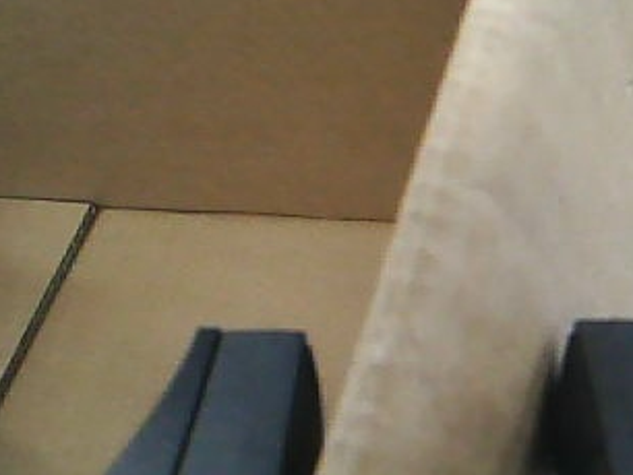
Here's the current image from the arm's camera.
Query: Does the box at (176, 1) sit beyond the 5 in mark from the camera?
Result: yes
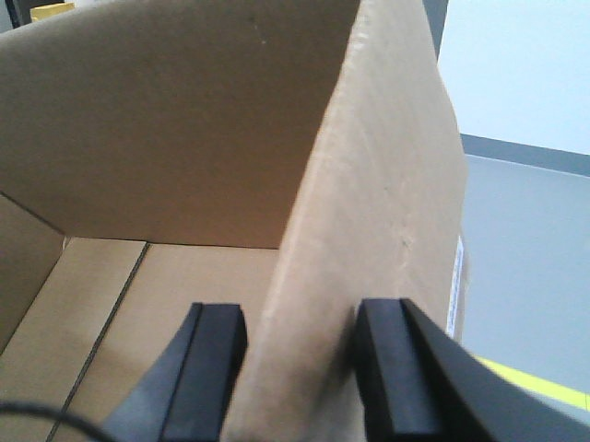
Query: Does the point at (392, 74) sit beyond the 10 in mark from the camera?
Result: no
